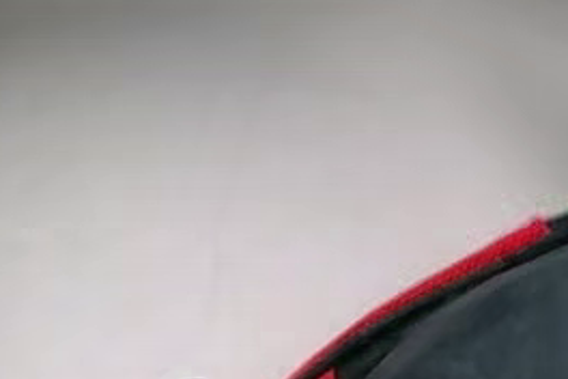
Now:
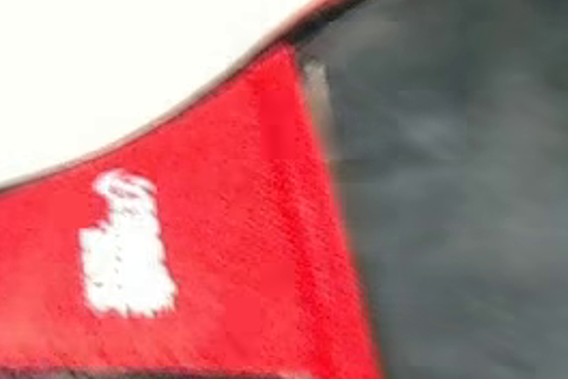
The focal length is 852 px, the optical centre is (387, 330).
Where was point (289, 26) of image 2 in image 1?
[422, 284]
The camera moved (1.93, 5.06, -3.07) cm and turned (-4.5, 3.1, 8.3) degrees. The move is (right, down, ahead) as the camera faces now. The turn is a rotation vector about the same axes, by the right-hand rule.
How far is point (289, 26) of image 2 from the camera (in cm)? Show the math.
In image 1: (422, 284)
Lens distortion: small
Without the rotation = (422, 284) rotated by (4.5, -3.1, -8.3) degrees = (364, 215)
Shift in y = 215 - 26 = 189 px
Pixels from centre = 215 - 330 = -115 px
Depth = (focal length * move down - pixels from centre * move ahead) / shift = (852 * 5.06 - (-115) * (-3.07)) / 189 = (4311.12 - 353.05) / 189 = 3958.07 / 189 = 20.9 cm
